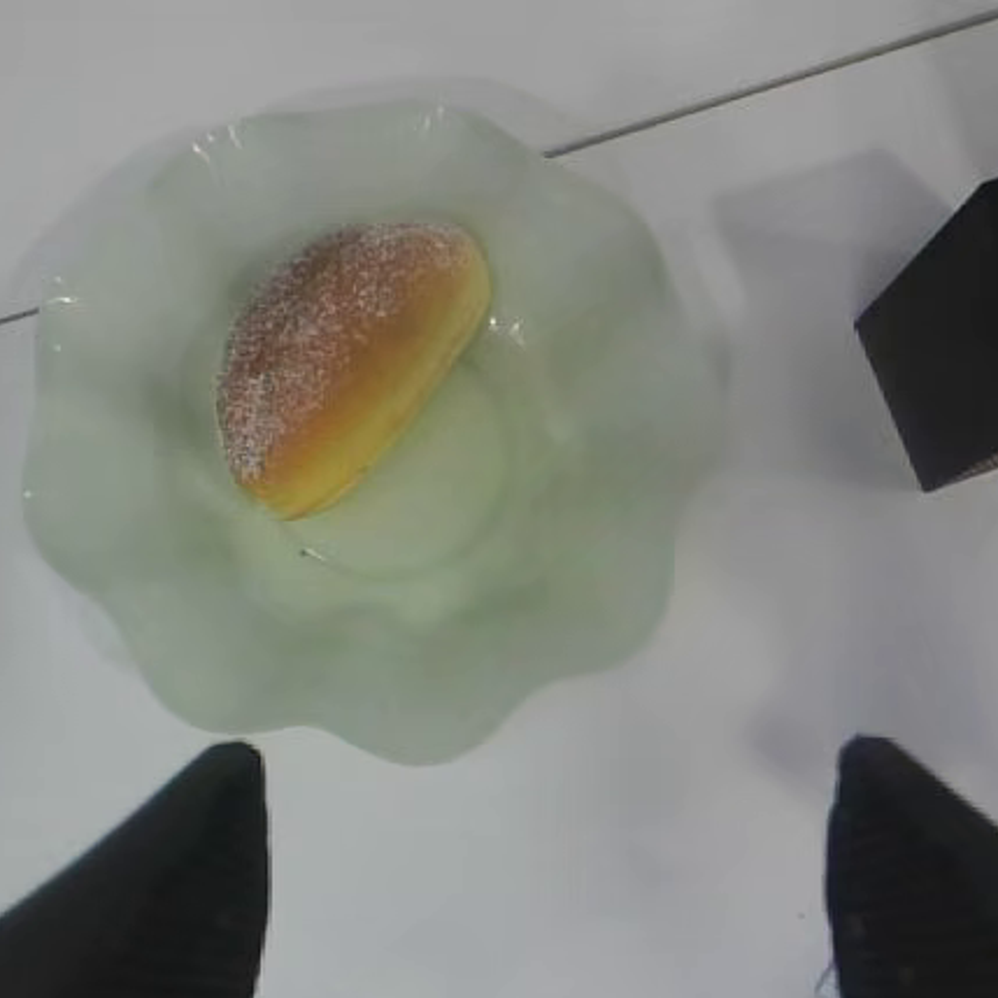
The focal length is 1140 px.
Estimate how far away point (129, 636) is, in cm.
34.7
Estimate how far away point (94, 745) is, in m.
0.39
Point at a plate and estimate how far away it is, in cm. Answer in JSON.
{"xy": [496, 564], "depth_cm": 40.9}
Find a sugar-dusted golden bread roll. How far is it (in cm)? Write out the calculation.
Location: (357, 326)
Endpoints: (238, 479), (436, 224)
Size in pixels = √((436 − 238)² + (479 − 224)²) = 323 px
Actual size ≈ 10.8 cm
Depth = focal length × actual size ÷ size in pixels = 1140 × 10.8 ÷ 323 = 38.1 cm
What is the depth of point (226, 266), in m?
0.40
